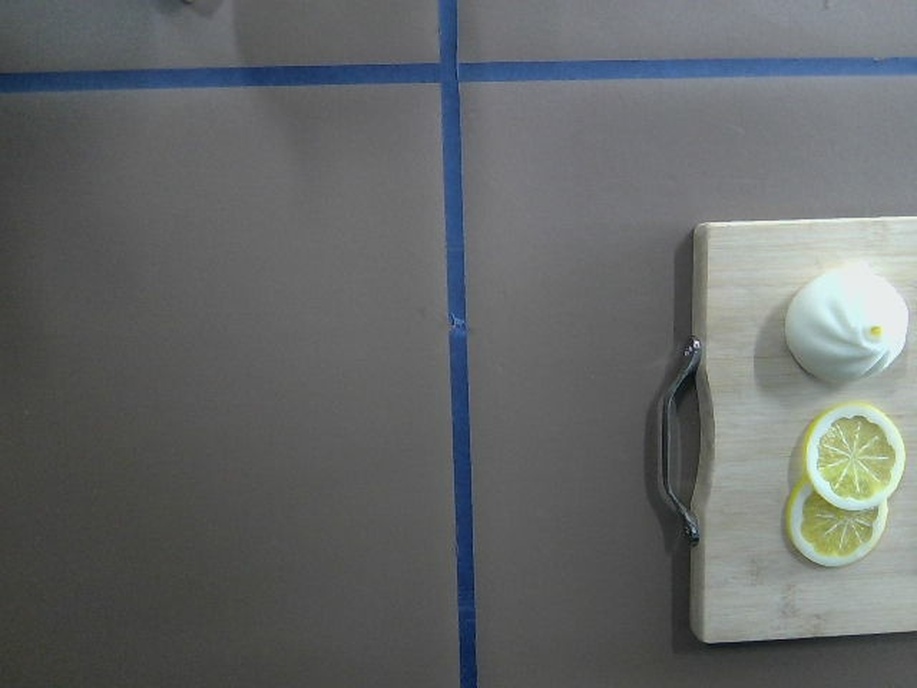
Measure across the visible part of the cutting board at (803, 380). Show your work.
Actual size ~ 23.5 cm
Endpoints: (803, 221), (803, 635)
Size in pixels = 635 - 221 = 414 px
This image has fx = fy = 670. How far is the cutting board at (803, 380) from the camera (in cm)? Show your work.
Distance = focal length * actual size / size in pixels = 670 * 23.5 / 414 = 38.0 cm
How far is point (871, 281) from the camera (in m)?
0.34
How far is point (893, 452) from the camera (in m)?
0.37
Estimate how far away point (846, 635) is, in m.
0.38
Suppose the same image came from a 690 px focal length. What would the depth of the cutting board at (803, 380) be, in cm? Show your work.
Distance = focal length * actual size / size in pixels = 690 * 23.5 / 414 = 39.2 cm
